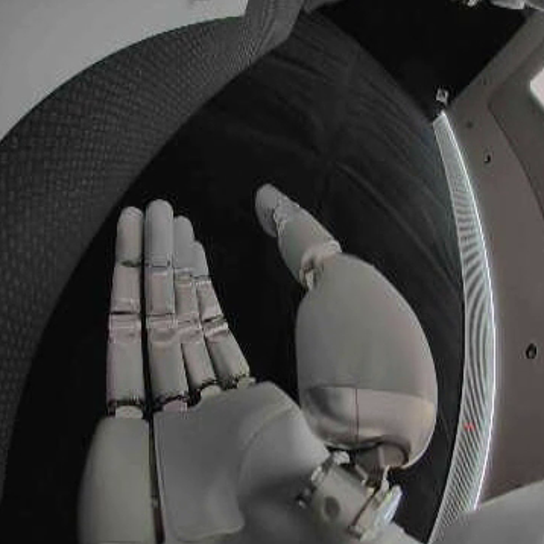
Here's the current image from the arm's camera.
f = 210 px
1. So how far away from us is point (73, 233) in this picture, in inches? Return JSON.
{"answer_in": 6.4}
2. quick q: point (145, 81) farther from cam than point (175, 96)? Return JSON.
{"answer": false}
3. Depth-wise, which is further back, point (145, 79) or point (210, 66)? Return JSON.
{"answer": "point (210, 66)"}
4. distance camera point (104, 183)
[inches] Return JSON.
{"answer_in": 7.4}
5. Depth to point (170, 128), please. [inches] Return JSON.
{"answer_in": 11.1}
